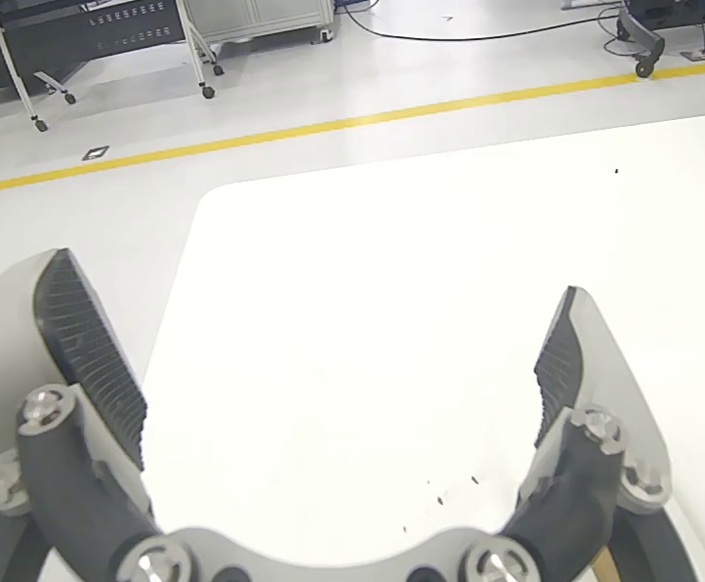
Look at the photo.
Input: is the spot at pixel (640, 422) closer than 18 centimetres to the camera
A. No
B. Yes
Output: B
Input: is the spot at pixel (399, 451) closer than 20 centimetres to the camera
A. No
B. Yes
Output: A
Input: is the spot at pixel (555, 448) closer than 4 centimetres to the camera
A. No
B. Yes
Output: A
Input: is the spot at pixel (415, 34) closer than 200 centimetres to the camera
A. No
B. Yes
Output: A
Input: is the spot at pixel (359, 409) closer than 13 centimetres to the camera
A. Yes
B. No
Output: B
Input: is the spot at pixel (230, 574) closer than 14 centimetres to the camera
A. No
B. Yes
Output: B
